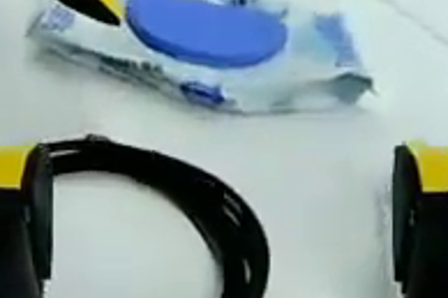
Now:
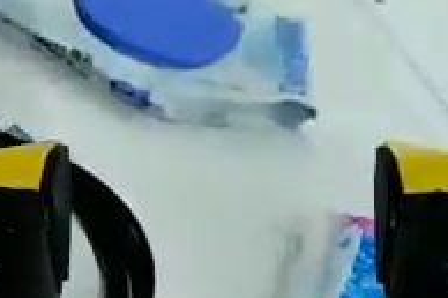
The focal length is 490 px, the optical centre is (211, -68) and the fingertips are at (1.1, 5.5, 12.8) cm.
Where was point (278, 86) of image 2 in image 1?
[333, 64]
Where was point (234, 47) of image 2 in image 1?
[284, 44]
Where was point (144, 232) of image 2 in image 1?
[249, 211]
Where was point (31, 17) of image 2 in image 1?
[95, 42]
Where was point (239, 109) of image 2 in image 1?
[303, 92]
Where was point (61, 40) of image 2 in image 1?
[130, 56]
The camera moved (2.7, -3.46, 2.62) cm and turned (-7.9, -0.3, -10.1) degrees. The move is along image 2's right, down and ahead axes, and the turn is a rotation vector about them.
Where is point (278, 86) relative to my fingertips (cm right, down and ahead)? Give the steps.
Match in image 1: (333, 64)
Lens distortion: small
Corrected for the turn = (333, 64) rotated by (7.9, 0.3, 10.1) degrees = (314, 13)
Shift in y = 13 - 86 = -73 px
Pixels from centre = 13 - (-68) = 81 px
Depth = (focal length * move down - pixels from centre * move ahead) / shift = (490 * (-3.46) - 81 * 2.62) / (-73) = (-1695.4 - 212.22) / (-73) = -1907.62 / (-73) = 26.1 cm
Right of the camera: about 3.7 cm
Down from the camera: about 8.6 cm
Offset = (right, down, depth) - fingertips = (3.7, 8.6, 26.1) - (1.1, 5.5, 12.8) = (2.6, 3.1, 13.3) cm
Between the fingers? no
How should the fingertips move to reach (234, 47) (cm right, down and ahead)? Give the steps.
Match in image 1: (284, 44)
Lens distortion: small
Corrected for the turn = (284, 44) rotated by (7.9, 0.3, 10.1) degrees = (270, -14)
Shift in y = -14 - 47 = -61 px
Pixels from centre = -14 - (-68) = 54 px
Depth = (focal length * move down - pixels from centre * move ahead) / shift = (490 * (-3.46) - 54 * 2.62) / (-61) = (-1695.4 - 141.48) / (-61) = -1836.88 / (-61) = 30.1 cm
Right of the camera = (x - centre x) * depth / focal length = (234 - 211) * 30.1 / 490 = 1.4 cm
Down from the camera = (y - centre y) * depth / focal length = (47 - (-68)) * 30.1 / 490 = 7.1 cm
Offset = (right, down, depth) - fingertips = (1.4, 7.1, 30.1) - (1.1, 5.5, 12.8) = (0.3, 1.6, 17.3) cm
Between the fingers? no
